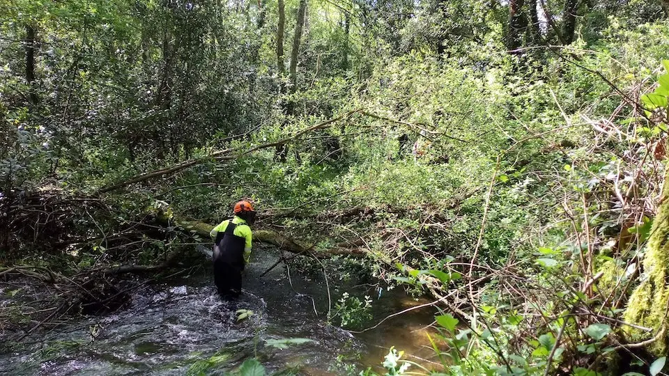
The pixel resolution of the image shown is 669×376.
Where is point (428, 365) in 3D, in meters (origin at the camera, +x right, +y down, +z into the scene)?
(1.03, 1.96, 4.09)

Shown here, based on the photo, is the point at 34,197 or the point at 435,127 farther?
the point at 435,127

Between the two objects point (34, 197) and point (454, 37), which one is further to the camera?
point (454, 37)

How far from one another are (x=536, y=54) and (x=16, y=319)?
13.0 m

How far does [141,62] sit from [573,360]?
9591 millimetres

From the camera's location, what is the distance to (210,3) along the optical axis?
8.73 metres

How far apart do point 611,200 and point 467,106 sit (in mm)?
4715

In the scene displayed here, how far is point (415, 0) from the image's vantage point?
14.3 m

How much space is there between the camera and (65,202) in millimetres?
5336

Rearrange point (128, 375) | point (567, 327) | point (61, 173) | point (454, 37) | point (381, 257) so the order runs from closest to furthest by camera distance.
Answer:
point (567, 327) < point (128, 375) < point (381, 257) < point (61, 173) < point (454, 37)

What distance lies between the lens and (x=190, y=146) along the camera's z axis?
873 centimetres

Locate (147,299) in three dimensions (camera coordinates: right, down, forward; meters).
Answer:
(-2.84, 1.70, 5.63)

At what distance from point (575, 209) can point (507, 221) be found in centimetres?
177

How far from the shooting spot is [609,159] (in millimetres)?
3180

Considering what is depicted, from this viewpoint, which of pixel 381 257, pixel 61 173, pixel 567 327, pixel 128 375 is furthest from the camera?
pixel 61 173

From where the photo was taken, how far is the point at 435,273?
63.8 inches

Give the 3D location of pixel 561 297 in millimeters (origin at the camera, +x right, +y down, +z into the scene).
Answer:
(1122, 543, 1834)

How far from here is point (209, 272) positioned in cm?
692

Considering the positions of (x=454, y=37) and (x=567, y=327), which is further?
(x=454, y=37)

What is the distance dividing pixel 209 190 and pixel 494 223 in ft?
15.3

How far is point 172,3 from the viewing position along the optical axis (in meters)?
8.14

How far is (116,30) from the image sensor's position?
816 cm

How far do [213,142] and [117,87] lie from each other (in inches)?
98.8
